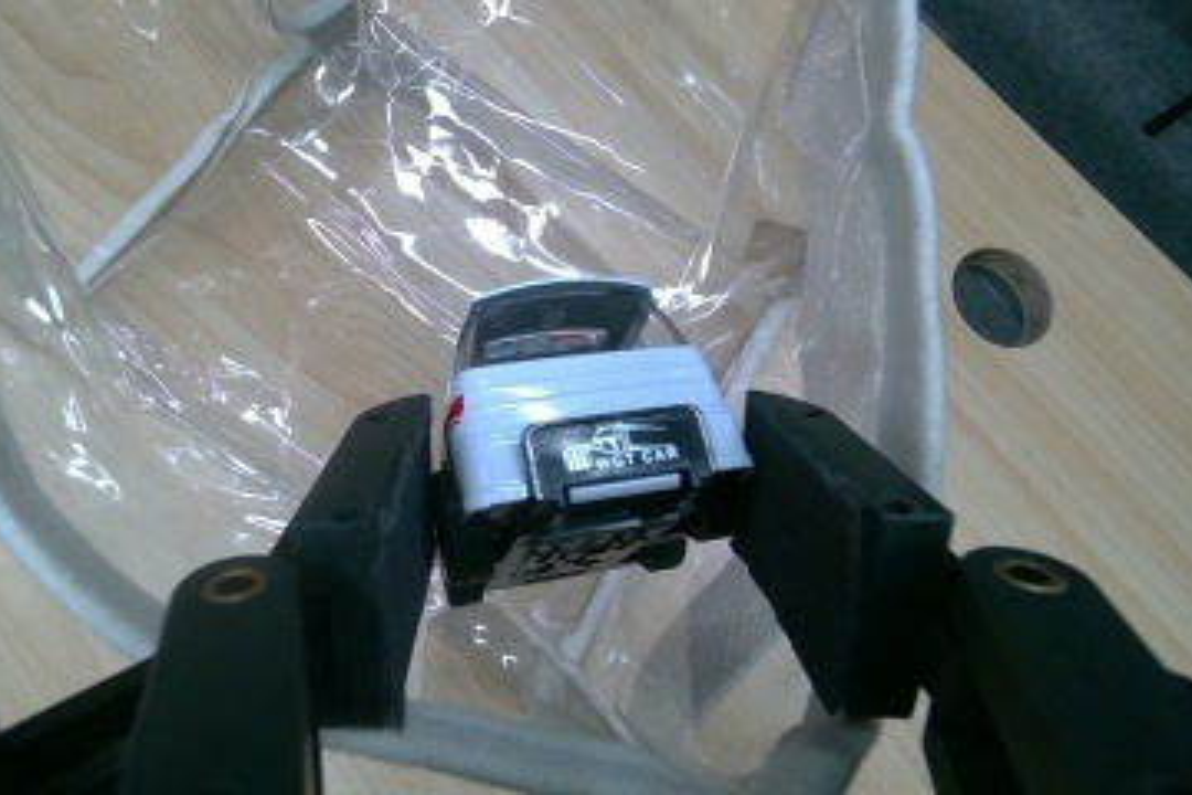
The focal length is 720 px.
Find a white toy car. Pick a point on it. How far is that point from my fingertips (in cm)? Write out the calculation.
Where the fingertips would meet: at (585, 439), depth: about 11.2 cm
White toy car: at (581, 399), depth: about 9.3 cm
Ahead = object depth - fingertip depth = 9.3 - 11.2 = -1.9 cm
Right of the fingertips: about -0.2 cm
Down from the fingertips: about -0.6 cm
Straight-line distance = sqrt(ahead^2 + right^2 + down^2) = sqrt((-1.9)^2 + (-0.2)^2 + (-0.6)^2) = 2.0 cm
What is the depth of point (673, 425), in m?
0.092
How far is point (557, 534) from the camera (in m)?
0.089
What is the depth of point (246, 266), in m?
0.292
